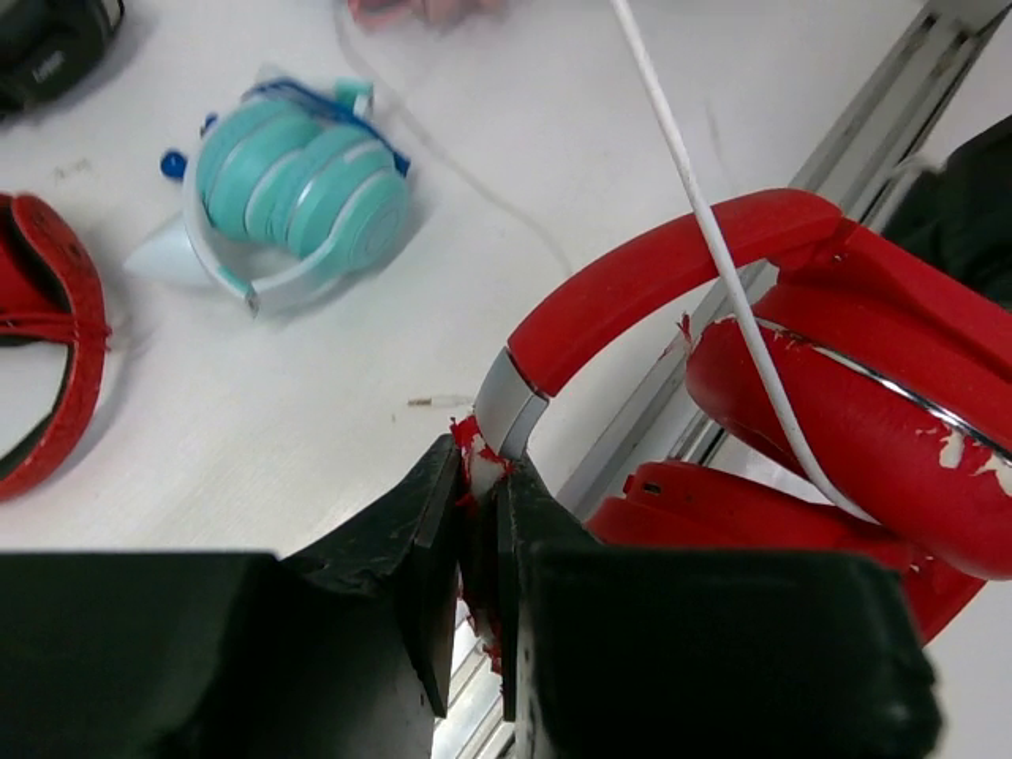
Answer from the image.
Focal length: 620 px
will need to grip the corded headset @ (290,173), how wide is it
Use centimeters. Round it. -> 13
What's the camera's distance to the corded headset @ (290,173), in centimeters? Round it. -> 34
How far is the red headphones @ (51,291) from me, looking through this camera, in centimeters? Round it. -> 34
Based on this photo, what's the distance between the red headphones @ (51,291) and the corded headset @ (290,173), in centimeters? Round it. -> 15
